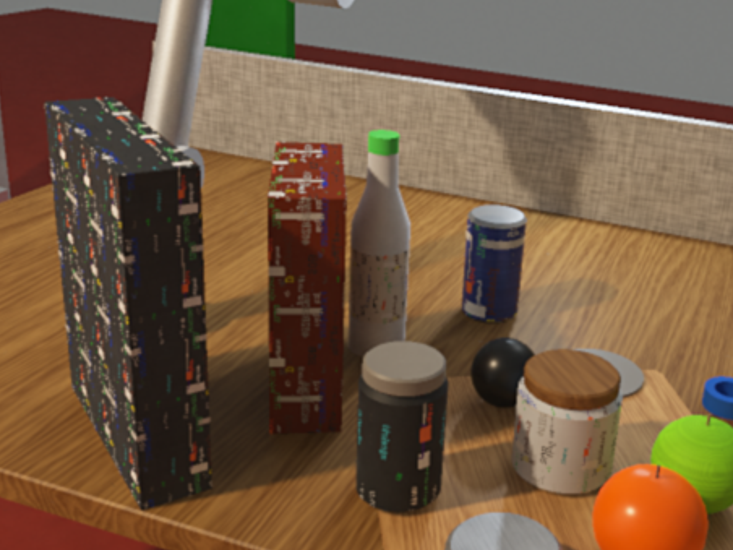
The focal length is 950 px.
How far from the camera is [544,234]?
52.62 inches

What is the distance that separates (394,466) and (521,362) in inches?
7.56

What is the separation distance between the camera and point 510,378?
87.2 centimetres

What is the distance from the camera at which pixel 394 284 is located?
3.177 feet

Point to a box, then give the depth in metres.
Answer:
(133,292), 0.698 metres

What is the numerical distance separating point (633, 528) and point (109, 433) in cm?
43.2

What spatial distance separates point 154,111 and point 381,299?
0.947 ft

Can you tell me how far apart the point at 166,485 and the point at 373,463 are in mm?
162

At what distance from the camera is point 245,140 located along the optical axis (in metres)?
1.614

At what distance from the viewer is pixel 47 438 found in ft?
2.825

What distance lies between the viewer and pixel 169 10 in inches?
37.64

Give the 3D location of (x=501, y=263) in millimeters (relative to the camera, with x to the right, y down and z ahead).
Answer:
(149, -12, 1041)

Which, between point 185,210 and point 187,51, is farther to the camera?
point 187,51

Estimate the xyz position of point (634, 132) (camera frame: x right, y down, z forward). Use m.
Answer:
(0.382, -0.204, 1.324)

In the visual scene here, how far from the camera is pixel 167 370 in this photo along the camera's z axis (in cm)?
73.5

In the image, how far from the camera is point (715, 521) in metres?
0.755

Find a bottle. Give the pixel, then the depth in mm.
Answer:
(378,252), 949 mm
